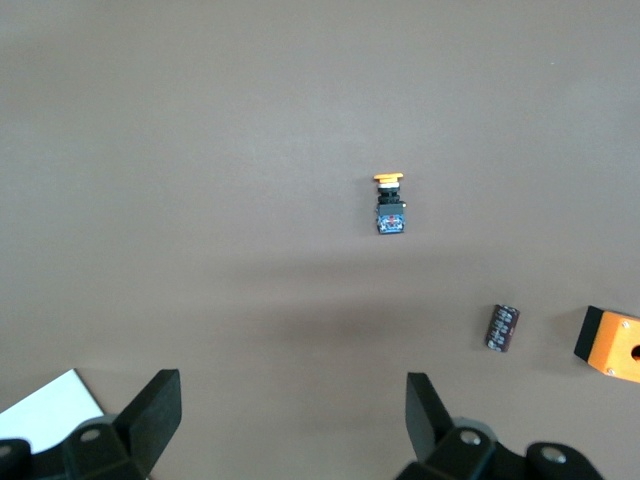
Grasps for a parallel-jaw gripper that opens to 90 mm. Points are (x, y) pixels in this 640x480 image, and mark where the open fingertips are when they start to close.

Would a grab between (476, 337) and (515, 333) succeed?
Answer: Yes

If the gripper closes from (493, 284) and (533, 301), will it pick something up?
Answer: No

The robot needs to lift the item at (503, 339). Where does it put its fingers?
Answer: [[478, 319], [519, 334]]

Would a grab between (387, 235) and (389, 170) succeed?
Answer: Yes

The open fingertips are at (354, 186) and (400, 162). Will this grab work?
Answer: No

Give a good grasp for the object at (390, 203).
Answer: [[368, 205], [409, 201]]

